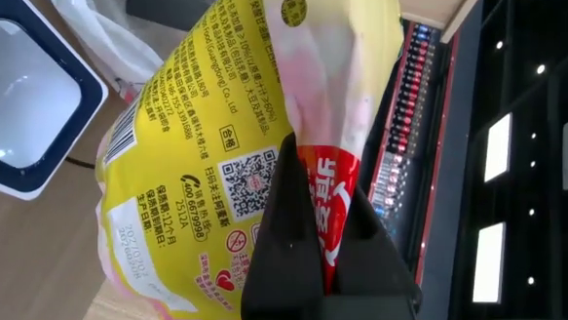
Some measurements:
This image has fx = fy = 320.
Query: I need to know: is the barcode seen at <116, 144> over 30 cm from the camera?
(a) Yes
(b) No
Result: b
Query: Not the pixel distance, the real one: how far is the barcode seen at <116, 144> from pixel <259, 36>?
(a) 8 cm
(b) 11 cm
Result: a
Query: Give me the range from the camera to pixel <259, 36>.
(a) 22 cm
(b) 10 cm
Result: b
